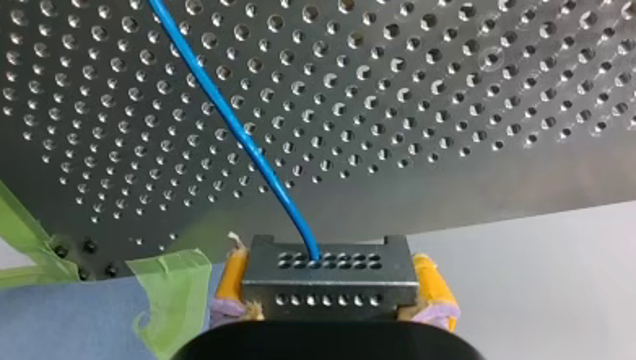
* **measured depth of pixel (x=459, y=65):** 28 cm
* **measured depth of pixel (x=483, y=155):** 32 cm
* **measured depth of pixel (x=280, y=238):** 38 cm
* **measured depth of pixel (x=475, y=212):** 35 cm
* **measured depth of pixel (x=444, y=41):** 27 cm
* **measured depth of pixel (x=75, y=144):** 34 cm
